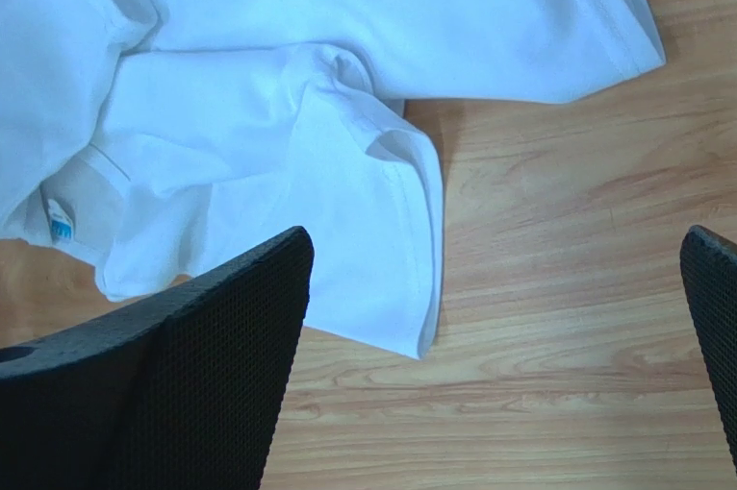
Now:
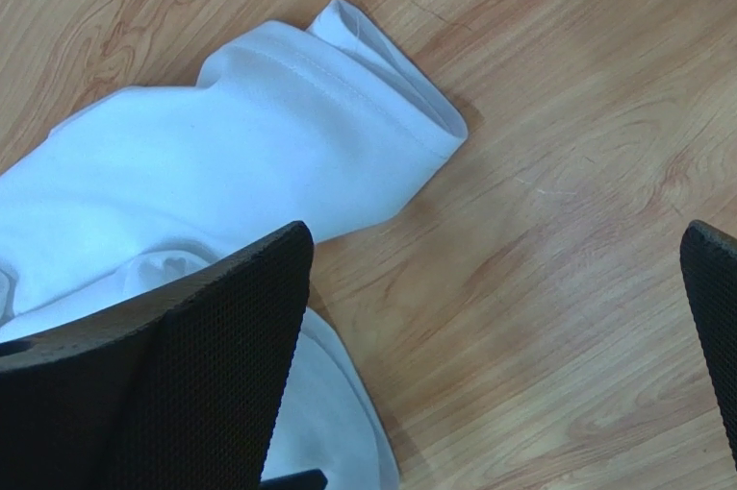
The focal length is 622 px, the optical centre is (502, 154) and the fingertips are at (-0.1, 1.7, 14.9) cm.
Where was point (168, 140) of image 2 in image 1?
out of view
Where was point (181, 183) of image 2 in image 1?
out of view
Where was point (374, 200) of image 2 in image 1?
[553, 84]
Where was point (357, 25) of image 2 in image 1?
out of view
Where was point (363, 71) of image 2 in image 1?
out of view
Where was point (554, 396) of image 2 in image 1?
[618, 320]
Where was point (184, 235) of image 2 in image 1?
[361, 41]
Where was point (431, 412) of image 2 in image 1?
[495, 291]
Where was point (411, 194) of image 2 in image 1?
[587, 92]
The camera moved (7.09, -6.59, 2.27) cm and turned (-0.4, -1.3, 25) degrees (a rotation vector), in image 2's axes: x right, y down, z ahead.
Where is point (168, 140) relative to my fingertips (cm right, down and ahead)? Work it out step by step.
In image 1: out of view, so can't triangulate
Depth by eye ≈ 27.8 cm
Right of the camera = (x − centre x) × depth ÷ focal length = (168 − 502) × 27.8 ÷ 622 = -14.9 cm
Down from the camera = (y − centre y) × depth ÷ focal length = (140 − 154) × 27.8 ÷ 622 = -0.6 cm
From the fingertips = (right, down, depth) − fingertips = (-14.9, -0.6, 27.8) − (-0.1, 1.7, 14.9) = (-14.8, -2.3, 12.9) cm
Is that point where the fingertips would close? no
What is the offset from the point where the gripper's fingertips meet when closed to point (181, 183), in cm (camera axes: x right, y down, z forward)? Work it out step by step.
In image 1: out of view, so can't triangulate
Depth by eye ≈ 28.5 cm
Right of the camera = (x − centre x) × depth ÷ focal length = (181 − 502) × 28.5 ÷ 622 = -14.7 cm
Down from the camera = (y − centre y) × depth ÷ focal length = (183 − 154) × 28.5 ÷ 622 = 1.3 cm
From the fingertips = (right, down, depth) − fingertips = (-14.7, 1.3, 28.5) − (-0.1, 1.7, 14.9) = (-14.6, -0.4, 13.6) cm
Is that point where the fingertips would close? no
